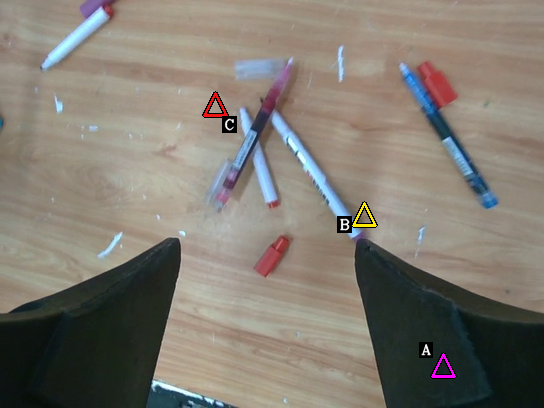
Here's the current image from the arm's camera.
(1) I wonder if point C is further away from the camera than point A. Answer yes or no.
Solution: Yes.
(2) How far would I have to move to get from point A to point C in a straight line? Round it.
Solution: 10 inches.
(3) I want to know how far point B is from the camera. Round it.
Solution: 10 inches.
